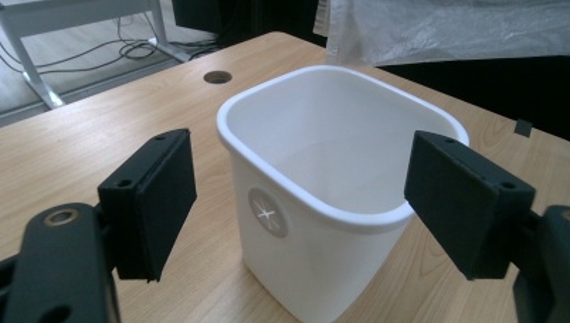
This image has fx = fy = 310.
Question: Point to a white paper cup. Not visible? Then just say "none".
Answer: none

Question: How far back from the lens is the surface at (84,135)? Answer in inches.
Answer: 15.6 in

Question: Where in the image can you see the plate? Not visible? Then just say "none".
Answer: none

